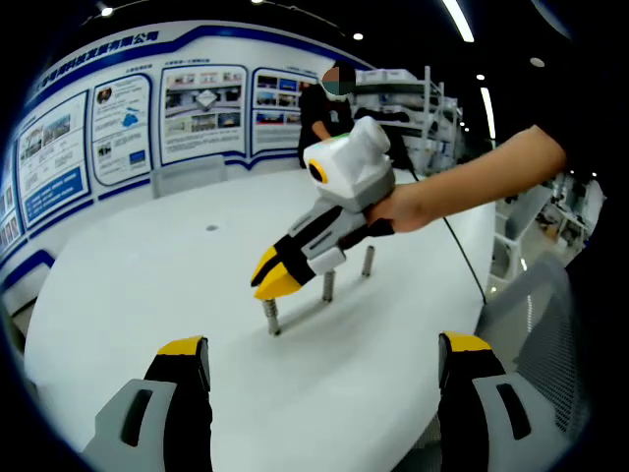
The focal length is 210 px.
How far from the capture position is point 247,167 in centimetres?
222.8

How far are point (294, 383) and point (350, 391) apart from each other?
6.2cm

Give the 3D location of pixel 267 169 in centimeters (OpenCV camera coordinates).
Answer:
(-64.6, -88.3, 242.3)

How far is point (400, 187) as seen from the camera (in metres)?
0.20

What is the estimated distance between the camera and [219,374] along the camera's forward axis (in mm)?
186

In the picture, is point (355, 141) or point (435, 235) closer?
point (355, 141)

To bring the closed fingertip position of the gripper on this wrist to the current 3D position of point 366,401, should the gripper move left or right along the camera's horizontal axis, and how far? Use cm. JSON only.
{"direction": "right", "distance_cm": 4.6}

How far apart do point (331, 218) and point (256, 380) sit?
0.664 feet

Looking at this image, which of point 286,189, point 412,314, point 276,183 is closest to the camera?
point 412,314

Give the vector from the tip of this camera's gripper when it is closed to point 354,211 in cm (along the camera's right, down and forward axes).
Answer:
(2.8, -8.5, 7.4)

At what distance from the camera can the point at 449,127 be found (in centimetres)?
248.1

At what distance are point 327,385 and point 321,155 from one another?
0.767 feet

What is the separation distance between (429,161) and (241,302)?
331.1 centimetres

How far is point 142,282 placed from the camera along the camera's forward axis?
29.6 cm

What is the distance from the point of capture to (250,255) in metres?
0.41

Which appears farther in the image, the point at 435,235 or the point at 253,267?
the point at 435,235

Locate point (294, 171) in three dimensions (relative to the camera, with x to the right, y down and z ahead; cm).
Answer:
(-16.1, -43.6, 125.7)

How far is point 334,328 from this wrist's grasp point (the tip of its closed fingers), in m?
0.16

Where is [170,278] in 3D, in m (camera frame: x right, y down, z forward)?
(-0.286, 0.073, 0.320)

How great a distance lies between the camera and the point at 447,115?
7.851 ft

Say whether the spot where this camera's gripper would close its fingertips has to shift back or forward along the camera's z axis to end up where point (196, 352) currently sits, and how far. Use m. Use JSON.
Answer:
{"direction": "back", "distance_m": 0.038}

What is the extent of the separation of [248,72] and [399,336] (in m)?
2.61

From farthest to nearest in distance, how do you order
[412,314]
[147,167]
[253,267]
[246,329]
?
1. [147,167]
2. [253,267]
3. [412,314]
4. [246,329]

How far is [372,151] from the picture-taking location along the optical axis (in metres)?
0.16

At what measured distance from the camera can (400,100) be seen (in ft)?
9.12

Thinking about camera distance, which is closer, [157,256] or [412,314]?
[412,314]

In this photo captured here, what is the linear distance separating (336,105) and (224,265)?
1.48 meters
